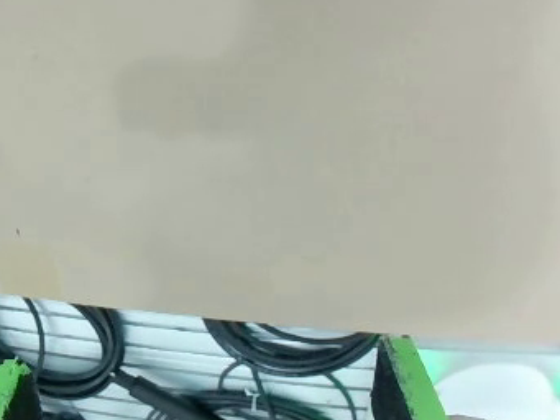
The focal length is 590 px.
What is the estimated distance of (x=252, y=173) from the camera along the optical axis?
28.7 cm

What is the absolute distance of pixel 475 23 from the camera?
23.9cm

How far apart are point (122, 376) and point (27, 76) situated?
37.7cm

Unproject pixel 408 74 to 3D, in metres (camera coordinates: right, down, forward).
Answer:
(0.057, -0.059, 0.254)

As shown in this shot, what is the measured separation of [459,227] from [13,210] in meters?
0.24

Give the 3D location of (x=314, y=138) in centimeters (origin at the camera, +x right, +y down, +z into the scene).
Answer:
(1.6, -3.3, 27.4)

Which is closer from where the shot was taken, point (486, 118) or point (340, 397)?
point (486, 118)

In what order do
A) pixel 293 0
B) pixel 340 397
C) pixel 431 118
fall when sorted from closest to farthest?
pixel 293 0 < pixel 431 118 < pixel 340 397

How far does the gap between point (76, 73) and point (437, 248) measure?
7.83 inches

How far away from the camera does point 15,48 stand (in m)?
0.26

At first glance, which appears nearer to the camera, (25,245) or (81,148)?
(81,148)

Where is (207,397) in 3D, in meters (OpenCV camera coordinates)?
(-0.071, 0.193, 0.589)

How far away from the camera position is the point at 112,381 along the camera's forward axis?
0.57 meters

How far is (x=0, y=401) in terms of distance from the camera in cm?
10.6

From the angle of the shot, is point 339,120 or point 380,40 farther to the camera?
point 339,120

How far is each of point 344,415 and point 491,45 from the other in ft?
1.48

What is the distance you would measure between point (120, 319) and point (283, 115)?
351mm

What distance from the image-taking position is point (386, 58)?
252 millimetres

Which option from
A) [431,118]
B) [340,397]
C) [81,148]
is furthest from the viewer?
[340,397]

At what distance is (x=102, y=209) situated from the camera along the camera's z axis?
0.31 metres

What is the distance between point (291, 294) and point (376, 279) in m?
0.05

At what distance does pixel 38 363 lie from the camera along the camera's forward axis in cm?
57.2

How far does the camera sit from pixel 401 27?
0.24 metres
